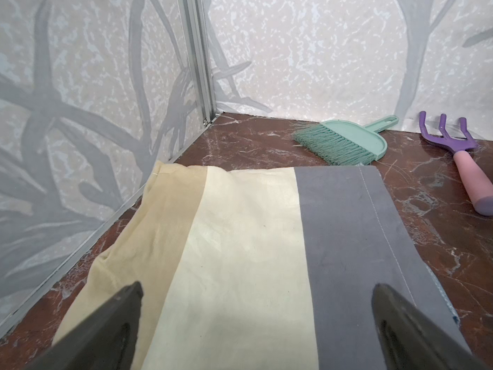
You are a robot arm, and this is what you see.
**Question:** How far does the hand need to go straight ahead to be even with the purple garden fork? In cm, please. No need to be exact.
**Answer:** 14 centimeters

**Question:** In this picture, the purple garden fork is left of the gripper or right?
**Answer:** right

